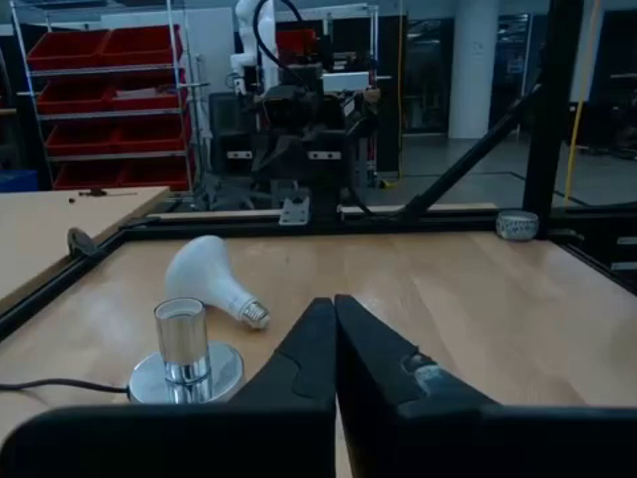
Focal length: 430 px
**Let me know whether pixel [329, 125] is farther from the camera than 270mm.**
Yes.

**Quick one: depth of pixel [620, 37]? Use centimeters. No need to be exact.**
About 428cm from the camera.

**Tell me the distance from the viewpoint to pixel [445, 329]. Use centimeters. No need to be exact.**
Somewhere near 44cm.

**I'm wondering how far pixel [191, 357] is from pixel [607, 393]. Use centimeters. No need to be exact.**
roughly 33cm

